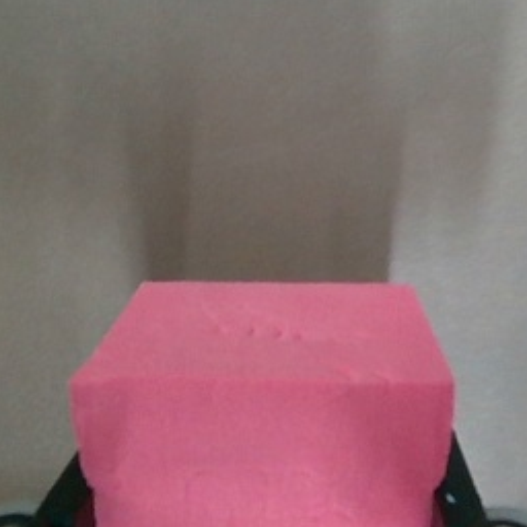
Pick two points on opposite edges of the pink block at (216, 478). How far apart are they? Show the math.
Actual size ≈ 5.6 cm
Edges: (89, 478), (441, 478)
Size in the image = 441 − 89 = 352 px
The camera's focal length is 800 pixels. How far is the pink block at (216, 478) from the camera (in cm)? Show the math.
Depth = focal length × actual size / size in the image = 800 × 5.6 / 352 = 12.7 cm
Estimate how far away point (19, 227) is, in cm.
21.1
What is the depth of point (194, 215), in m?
0.210
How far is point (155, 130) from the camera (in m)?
0.206
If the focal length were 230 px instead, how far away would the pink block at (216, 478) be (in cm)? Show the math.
Depth = focal length × actual size / size in the image = 230 × 5.6 / 352 = 3.7 cm
